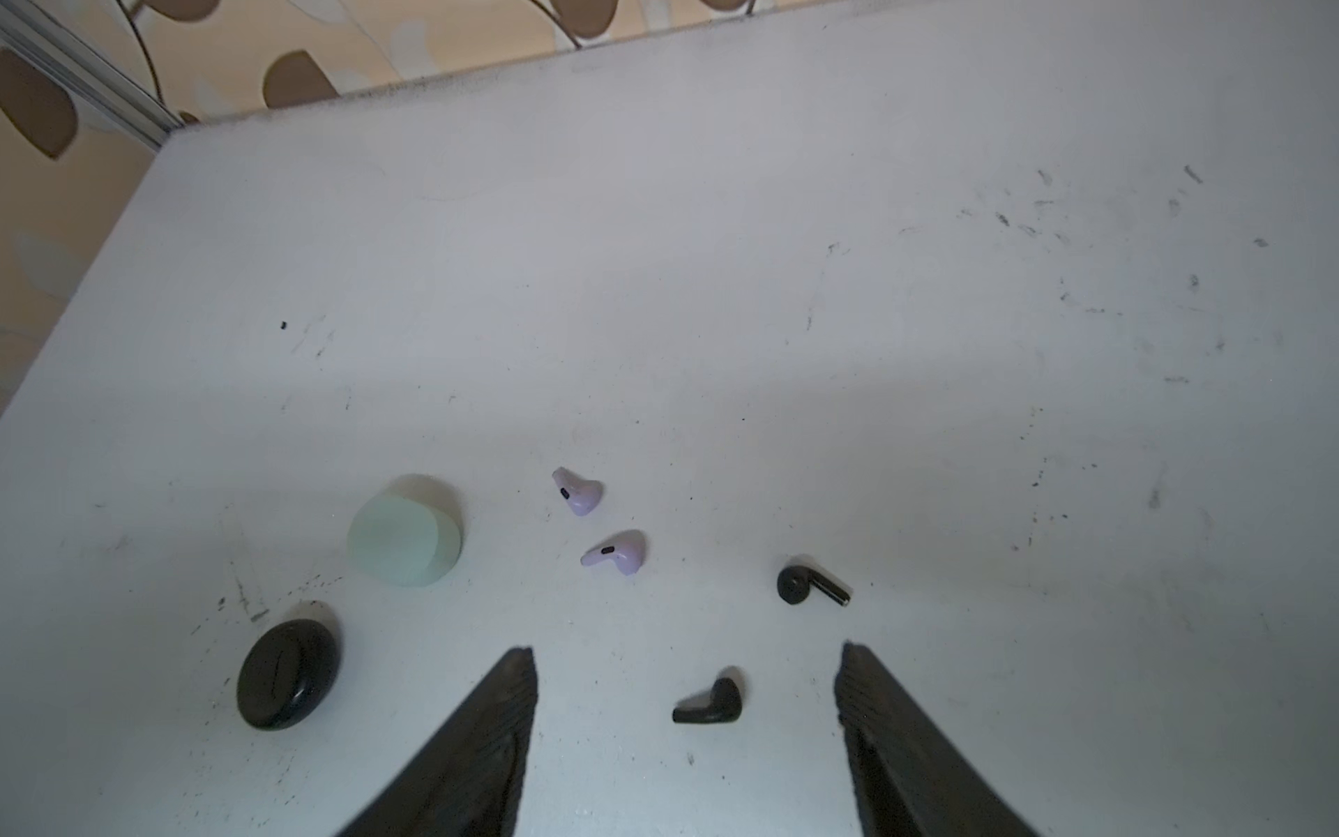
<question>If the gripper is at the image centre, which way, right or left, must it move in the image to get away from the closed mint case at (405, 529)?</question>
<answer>Right.</answer>
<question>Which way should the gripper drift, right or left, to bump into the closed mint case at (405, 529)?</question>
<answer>Left.</answer>
